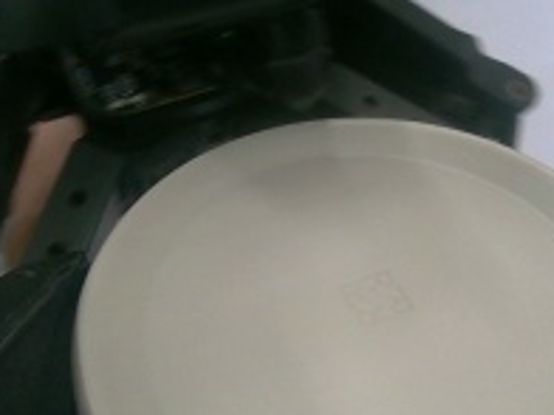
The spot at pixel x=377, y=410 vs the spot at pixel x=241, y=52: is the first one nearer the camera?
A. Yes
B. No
A. Yes
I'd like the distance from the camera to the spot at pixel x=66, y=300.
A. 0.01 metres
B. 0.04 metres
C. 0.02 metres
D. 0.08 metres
D. 0.08 metres
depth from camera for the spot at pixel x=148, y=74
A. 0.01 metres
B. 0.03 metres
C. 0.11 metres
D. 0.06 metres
C. 0.11 metres
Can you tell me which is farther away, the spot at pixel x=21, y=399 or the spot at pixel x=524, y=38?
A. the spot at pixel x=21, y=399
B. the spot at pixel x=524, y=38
B. the spot at pixel x=524, y=38
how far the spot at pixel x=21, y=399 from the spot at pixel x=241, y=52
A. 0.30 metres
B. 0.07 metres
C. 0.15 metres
B. 0.07 metres
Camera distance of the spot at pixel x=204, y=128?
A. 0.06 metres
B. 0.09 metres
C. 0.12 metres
C. 0.12 metres
